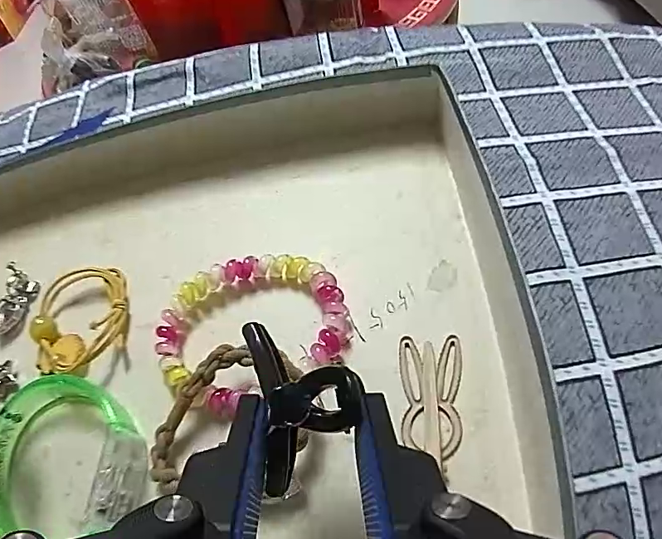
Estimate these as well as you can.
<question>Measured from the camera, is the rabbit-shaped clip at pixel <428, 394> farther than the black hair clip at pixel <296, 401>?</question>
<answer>yes</answer>
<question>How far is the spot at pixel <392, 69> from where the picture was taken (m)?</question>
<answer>about 0.214 m</answer>
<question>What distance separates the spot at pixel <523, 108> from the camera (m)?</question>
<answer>about 0.242 m</answer>
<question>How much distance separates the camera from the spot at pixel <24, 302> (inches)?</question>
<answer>about 8.4 in</answer>
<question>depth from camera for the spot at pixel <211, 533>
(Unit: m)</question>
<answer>about 0.071 m</answer>
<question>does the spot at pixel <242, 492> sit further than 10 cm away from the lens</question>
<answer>no</answer>
